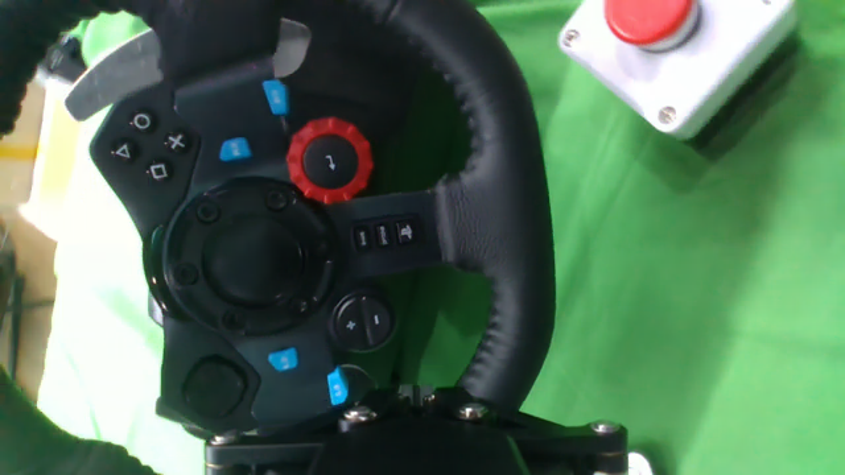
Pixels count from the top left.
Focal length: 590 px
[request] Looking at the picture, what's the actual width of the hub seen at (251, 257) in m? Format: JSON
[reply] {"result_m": 0.071}
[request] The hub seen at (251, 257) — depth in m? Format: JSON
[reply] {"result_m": 0.254}
